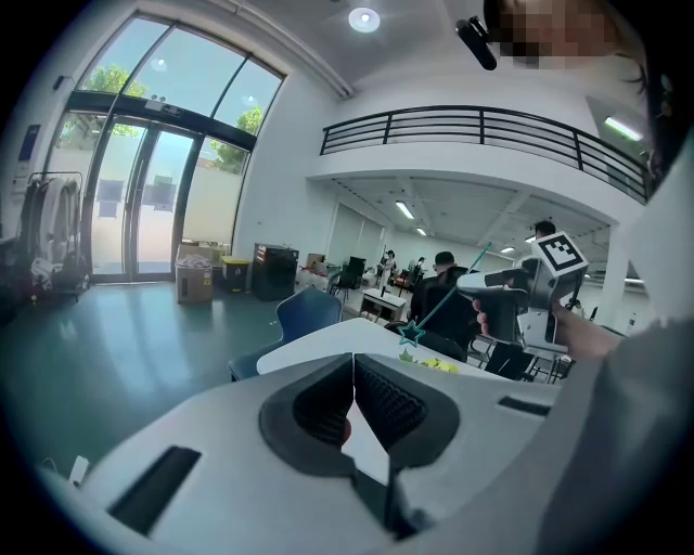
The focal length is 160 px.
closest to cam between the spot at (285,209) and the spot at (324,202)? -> the spot at (285,209)
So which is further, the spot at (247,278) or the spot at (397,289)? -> the spot at (397,289)
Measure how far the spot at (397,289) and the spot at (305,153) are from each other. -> about 4.21 m
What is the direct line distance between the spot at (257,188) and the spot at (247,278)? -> about 1.55 m
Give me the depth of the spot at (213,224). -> about 2.21 m
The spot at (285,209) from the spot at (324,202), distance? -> about 1.08 m
